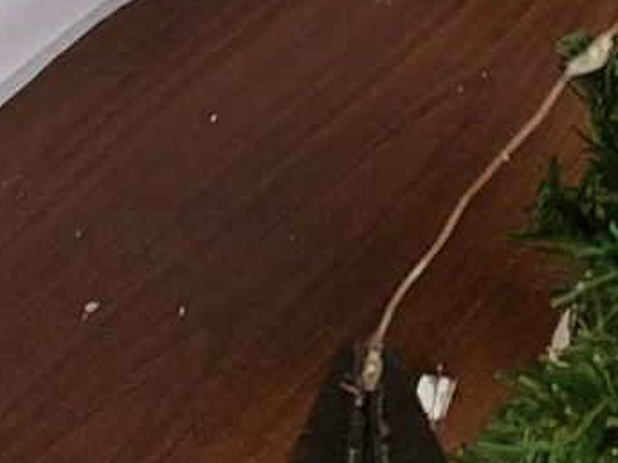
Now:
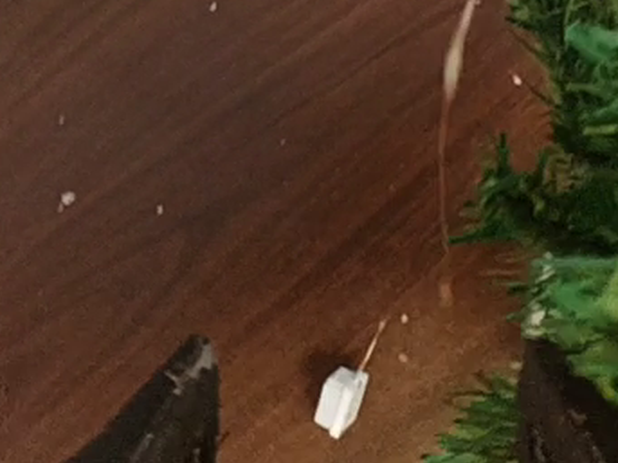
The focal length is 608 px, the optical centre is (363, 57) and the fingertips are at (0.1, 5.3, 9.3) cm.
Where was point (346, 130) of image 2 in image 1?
[351, 221]
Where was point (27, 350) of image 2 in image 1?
[63, 454]
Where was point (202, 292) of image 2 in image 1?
[231, 384]
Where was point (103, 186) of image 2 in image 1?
[125, 293]
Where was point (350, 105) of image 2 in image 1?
[352, 197]
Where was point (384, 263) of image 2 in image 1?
[402, 337]
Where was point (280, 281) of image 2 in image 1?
[304, 366]
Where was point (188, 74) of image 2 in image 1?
[197, 182]
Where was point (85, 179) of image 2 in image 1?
[107, 288]
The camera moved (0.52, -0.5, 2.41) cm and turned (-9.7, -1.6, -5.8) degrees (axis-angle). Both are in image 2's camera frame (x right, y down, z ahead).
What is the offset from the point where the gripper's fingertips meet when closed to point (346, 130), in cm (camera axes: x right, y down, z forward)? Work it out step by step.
Same point in image 1: (351, 221)
Lens distortion: too large to triangulate
Depth ≈ 31.2 cm
Right of the camera = (x - centre x) × depth / focal length = (346 - 363) × 31.2 / 608 = -0.9 cm
Down from the camera = (y - centre y) × depth / focal length = (130 - 57) × 31.2 / 608 = 3.7 cm
Offset = (right, down, depth) - fingertips = (-0.9, 3.7, 31.2) - (0.1, 5.3, 9.3) = (-1.0, -1.6, 21.9) cm
Is that point where the fingertips would close? no
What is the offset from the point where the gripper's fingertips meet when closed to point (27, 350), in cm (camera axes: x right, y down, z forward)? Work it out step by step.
Same point in image 1: (63, 454)
Lens distortion: too large to triangulate
Depth ≈ 25.5 cm
Right of the camera ≈ -17.3 cm
Down from the camera ≈ 15.1 cm
Offset = (right, down, depth) - fingertips = (-17.3, 15.1, 25.5) - (0.1, 5.3, 9.3) = (-17.4, 9.8, 16.2) cm
Is that point where the fingertips would close? no
